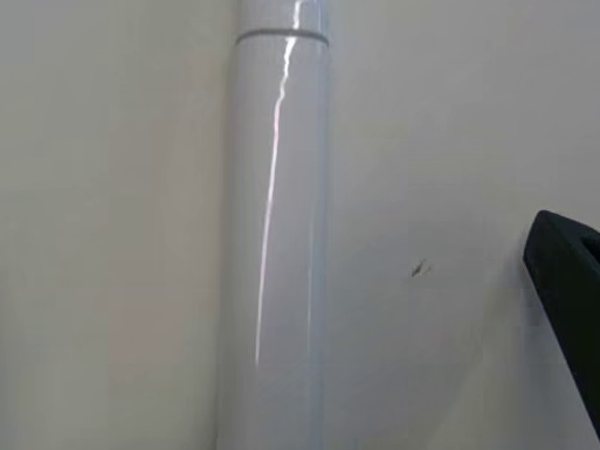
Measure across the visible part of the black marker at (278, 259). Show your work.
Real span ~ 1.6 cm
Endpoints: (224, 257), (324, 261)
Span in pixels = sqrt((324 - 224)**2 + (261 - 257)**2) = 100 px
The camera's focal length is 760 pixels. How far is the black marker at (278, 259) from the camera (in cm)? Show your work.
Depth = focal length * real span / span in pixels = 760 * 1.6 / 100 = 12.2 cm
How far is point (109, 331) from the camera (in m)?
0.127
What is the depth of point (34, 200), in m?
0.132
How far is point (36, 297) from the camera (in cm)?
12.9
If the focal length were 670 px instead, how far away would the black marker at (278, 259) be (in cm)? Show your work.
Depth = focal length * real span / span in pixels = 670 * 1.6 / 100 = 10.7 cm
